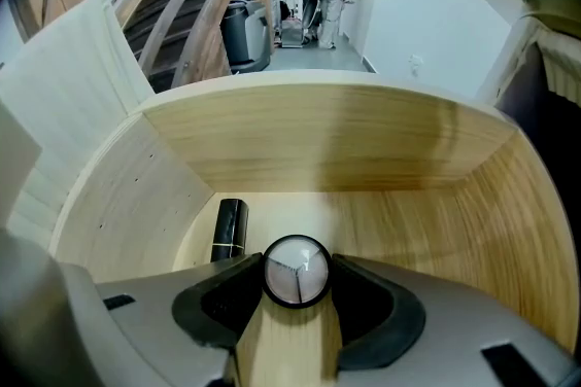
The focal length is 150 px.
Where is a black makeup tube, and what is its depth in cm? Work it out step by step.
Position in the image: (228, 229)
Endpoints: (215, 229), (245, 233)
Size in the image = sqrt((245 - 215)^2 + (233 - 229)^2) = 30 px
Physical size ≈ 2.3 cm
Depth = focal length * physical size / size in the image = 150 * 2.3 / 30 = 11.5 cm
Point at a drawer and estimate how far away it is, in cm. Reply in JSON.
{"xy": [340, 141], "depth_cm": 8.8}
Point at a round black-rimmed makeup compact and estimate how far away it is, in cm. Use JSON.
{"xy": [297, 271], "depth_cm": 9.5}
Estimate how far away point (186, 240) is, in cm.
11.8
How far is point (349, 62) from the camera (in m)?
1.57
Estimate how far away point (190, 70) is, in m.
0.65
